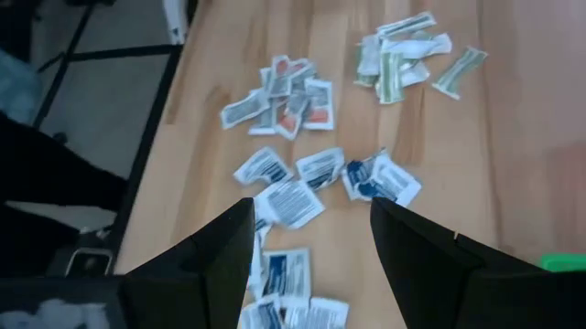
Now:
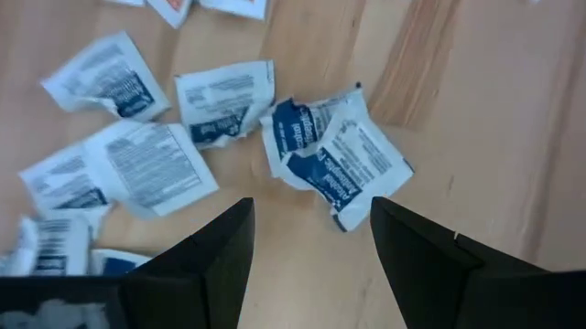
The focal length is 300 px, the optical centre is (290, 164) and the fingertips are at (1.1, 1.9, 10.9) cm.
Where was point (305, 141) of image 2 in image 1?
[363, 178]
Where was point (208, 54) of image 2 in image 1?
[309, 148]
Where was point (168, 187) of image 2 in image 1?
[299, 212]
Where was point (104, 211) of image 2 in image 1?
[267, 230]
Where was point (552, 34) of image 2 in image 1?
[473, 112]
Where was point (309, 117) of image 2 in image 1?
[363, 166]
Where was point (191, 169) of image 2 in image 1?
[310, 201]
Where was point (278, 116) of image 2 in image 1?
[348, 169]
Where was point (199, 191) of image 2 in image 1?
[315, 212]
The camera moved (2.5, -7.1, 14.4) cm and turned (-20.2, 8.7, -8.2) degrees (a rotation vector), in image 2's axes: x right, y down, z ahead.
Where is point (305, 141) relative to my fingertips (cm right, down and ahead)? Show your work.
In image 1: (363, 178)
Lens distortion: small
Corrected for the turn = (363, 178) rotated by (20.2, -8.7, 8.2) degrees = (323, 78)
Shift in y = 78 - 141 = -63 px
Pixels from centre = 78 - 164 = -86 px
Depth = (focal length * move down - pixels from centre * move ahead) / shift = (300 * (-7.1) - (-86) * 14.4) / (-63) = (-2130 - (-1238.4)) / (-63) = -891.6 / (-63) = 14.2 cm
Right of the camera = (x - centre x) * depth / focal length = (305 - 290) * 14.2 / 300 = 0.7 cm
Down from the camera = (y - centre y) * depth / focal length = (141 - 164) * 14.2 / 300 = -1.1 cm
Offset = (right, down, depth) - fingertips = (0.7, -1.1, 14.2) - (1.1, 1.9, 10.9) = (-0.4, -3.0, 3.3) cm
If I closed now, would that point be between the fingertips? no
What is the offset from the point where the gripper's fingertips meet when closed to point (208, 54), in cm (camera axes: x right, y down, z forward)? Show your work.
In image 1: (309, 148)
Lens distortion: small
Corrected for the turn = (309, 148) rotated by (20.2, -8.7, 8.2) degrees = (273, 35)
Shift in x = 273 - 208 = 65 px
Pixels from centre = 273 - 290 = -17 px
Depth = (focal length * move right - pixels from centre * move ahead) / shift = (300 * 2.5 - (-17) * 14.4) / 65 = (750 - (-244.8)) / 65 = 994.8 / 65 = 15.3 cm
Right of the camera = (x - centre x) * depth / focal length = (208 - 290) * 15.3 / 300 = -4.2 cm
Down from the camera = (y - centre y) * depth / focal length = (54 - 164) * 15.3 / 300 = -5.6 cm
Offset = (right, down, depth) - fingertips = (-4.2, -5.6, 15.3) - (1.1, 1.9, 10.9) = (-5.3, -7.5, 4.4) cm
If I closed now, would that point be between the fingertips? no
